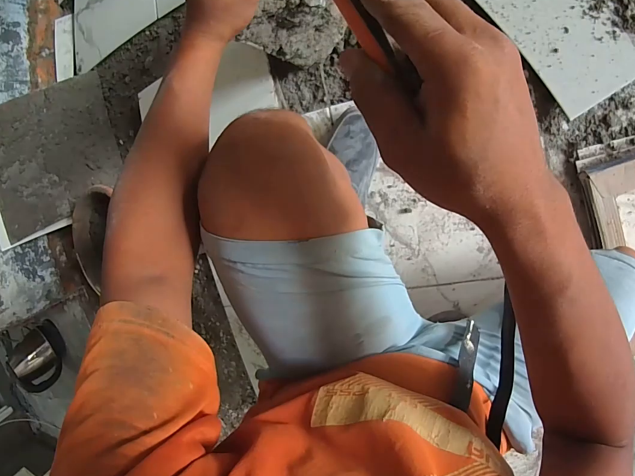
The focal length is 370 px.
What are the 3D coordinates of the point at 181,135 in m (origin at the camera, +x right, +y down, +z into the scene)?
(-0.128, -0.096, 0.322)

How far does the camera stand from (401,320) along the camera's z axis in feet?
1.44

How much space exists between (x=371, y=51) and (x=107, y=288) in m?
0.28

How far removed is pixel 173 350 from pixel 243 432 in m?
0.10

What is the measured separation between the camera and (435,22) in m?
0.13

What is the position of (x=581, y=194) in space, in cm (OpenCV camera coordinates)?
(49.7, -9.2, 57.0)

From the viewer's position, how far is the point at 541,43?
51.8 centimetres

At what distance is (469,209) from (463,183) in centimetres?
1.9

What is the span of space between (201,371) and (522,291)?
0.24 meters

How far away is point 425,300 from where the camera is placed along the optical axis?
2.455 ft

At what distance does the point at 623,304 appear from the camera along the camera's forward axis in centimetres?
40.2

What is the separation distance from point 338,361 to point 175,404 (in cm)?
20.8

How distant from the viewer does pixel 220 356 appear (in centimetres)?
107.1

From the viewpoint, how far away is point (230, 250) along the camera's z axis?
0.29m

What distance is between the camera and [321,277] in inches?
12.39

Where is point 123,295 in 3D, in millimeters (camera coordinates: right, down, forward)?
(-163, 45, 276)

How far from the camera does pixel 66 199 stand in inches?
35.14
